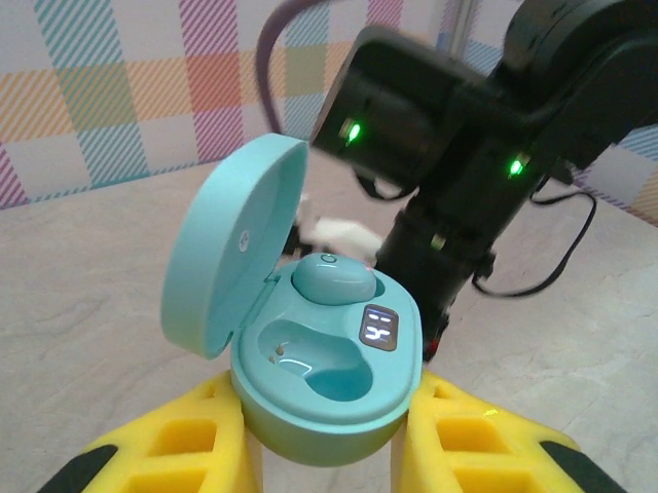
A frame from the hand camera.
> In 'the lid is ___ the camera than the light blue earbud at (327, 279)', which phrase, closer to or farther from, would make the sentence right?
Closer to.
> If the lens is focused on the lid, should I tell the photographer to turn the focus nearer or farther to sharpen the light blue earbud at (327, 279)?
Farther.
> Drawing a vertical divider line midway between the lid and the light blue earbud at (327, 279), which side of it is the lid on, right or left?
Left.
